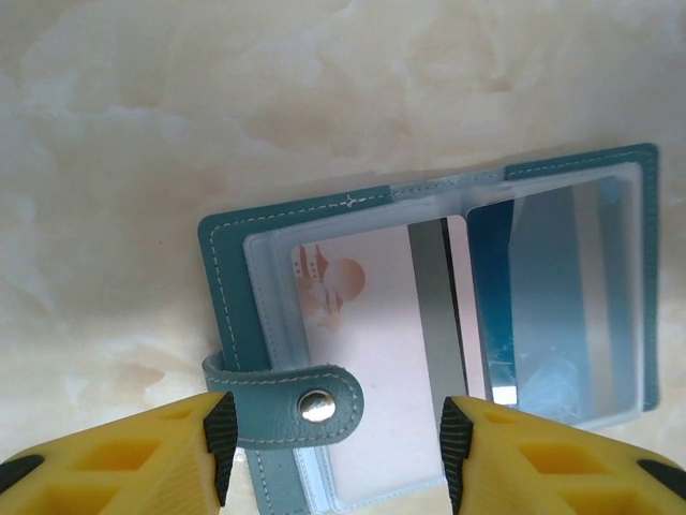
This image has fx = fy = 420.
The end effector reaches the card holder seen at (x=255, y=299) with its fingertips after moving 24mm left, 9mm up and 35mm forward.
